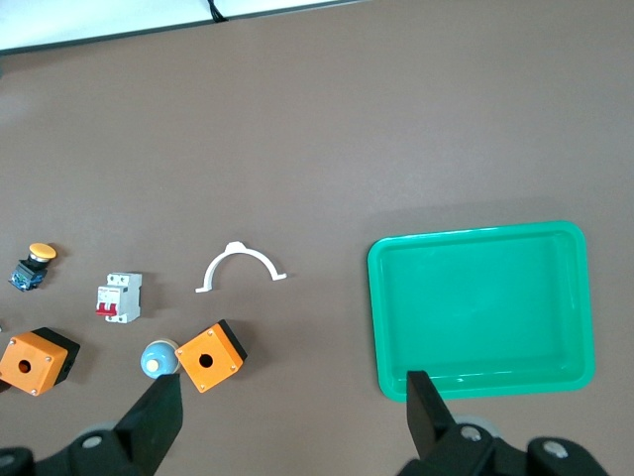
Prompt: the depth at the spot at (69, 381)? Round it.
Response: Roughly 67 cm.

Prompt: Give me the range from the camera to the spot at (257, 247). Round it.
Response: Roughly 64 cm.

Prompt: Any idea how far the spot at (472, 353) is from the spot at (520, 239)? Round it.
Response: Roughly 20 cm.

